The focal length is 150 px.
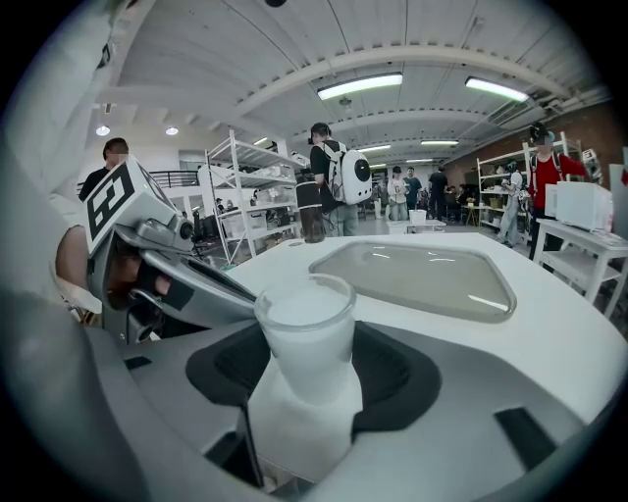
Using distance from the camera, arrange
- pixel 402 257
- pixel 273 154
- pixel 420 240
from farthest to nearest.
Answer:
pixel 273 154, pixel 420 240, pixel 402 257

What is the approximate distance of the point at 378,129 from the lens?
134.38 inches

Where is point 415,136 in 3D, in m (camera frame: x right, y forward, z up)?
(3.424, 3.650, 3.753)

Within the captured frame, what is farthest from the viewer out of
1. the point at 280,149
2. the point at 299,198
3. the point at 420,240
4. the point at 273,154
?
the point at 280,149

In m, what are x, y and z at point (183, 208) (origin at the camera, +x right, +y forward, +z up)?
(-6.351, 5.751, 1.991)

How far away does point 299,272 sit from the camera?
342mm

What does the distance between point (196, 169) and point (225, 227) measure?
754.8 cm

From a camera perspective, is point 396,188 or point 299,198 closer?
point 299,198

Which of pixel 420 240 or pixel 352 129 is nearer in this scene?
pixel 420 240

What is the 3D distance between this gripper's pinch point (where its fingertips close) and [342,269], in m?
0.219

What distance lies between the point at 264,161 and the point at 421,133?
4.901 meters

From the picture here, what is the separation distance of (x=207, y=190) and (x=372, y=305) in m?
8.625

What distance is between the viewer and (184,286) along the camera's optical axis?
84 millimetres

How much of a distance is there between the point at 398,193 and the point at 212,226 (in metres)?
6.790

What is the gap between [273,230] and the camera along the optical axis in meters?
2.245

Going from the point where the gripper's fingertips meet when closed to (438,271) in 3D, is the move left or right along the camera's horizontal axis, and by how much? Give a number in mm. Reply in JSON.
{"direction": "right", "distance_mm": 248}

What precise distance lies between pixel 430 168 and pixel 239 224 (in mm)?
7594

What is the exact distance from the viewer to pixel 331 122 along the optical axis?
2.990 m

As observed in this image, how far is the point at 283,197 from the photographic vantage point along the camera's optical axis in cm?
249.4

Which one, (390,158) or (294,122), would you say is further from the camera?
(390,158)

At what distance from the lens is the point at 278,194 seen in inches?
95.51

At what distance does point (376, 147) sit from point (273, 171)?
11.641 feet

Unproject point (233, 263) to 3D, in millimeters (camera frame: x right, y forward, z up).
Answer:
(-1227, 2113, -220)

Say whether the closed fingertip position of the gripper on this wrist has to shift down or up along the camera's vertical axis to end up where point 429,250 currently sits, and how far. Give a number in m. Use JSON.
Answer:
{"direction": "up", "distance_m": 0.049}

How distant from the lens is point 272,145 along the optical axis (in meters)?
5.798

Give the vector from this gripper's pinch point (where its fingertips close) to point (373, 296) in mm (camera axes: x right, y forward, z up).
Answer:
(99, 105, -20)

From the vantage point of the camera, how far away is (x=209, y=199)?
6322 mm
